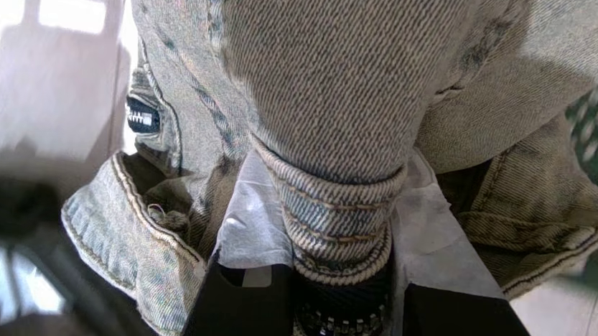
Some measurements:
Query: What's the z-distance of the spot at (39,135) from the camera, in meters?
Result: 0.577 m
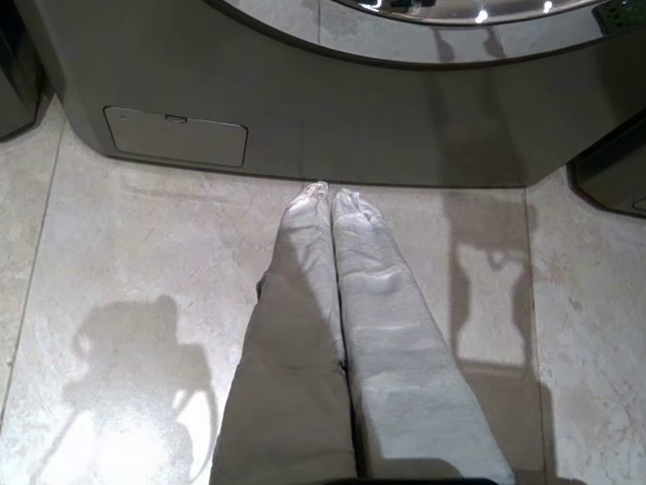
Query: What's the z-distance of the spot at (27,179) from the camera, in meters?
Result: 0.691 m
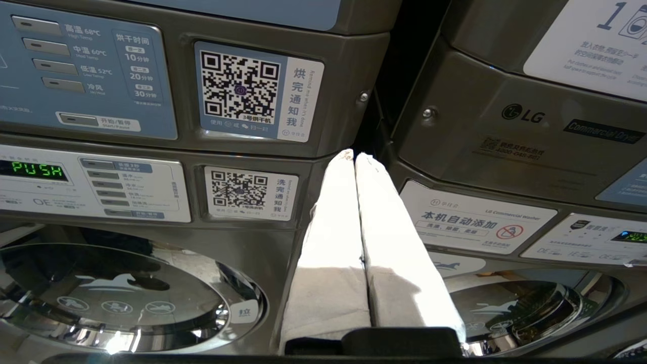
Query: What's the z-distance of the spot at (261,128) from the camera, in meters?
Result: 0.306 m
